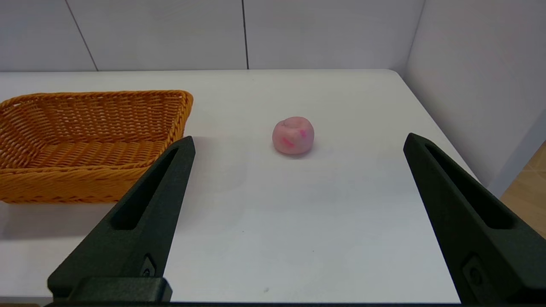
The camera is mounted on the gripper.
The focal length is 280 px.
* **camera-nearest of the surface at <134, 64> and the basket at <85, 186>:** the basket at <85, 186>
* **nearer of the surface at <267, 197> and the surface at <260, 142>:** the surface at <267, 197>
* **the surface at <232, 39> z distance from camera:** 0.630m
